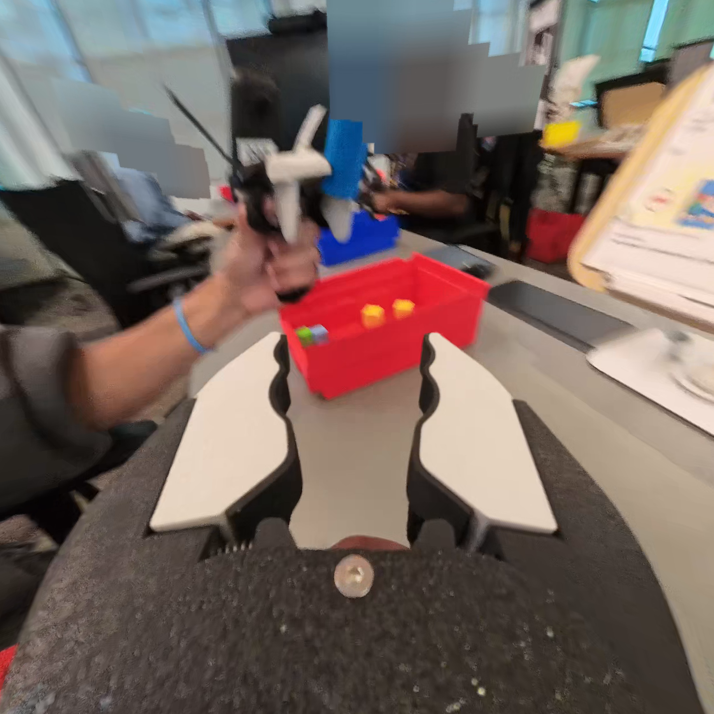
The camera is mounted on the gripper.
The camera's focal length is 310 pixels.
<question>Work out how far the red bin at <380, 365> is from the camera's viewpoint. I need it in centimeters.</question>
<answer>~45.9 cm</answer>
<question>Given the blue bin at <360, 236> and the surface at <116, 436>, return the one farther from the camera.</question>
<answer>the blue bin at <360, 236></answer>
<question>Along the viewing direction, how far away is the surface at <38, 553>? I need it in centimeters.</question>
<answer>~33.8 cm</answer>
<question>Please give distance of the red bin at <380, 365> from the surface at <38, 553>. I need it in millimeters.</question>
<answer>~444 mm</answer>
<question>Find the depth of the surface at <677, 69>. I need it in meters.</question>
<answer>~2.138 m</answer>
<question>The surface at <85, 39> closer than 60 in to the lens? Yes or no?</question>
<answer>no</answer>
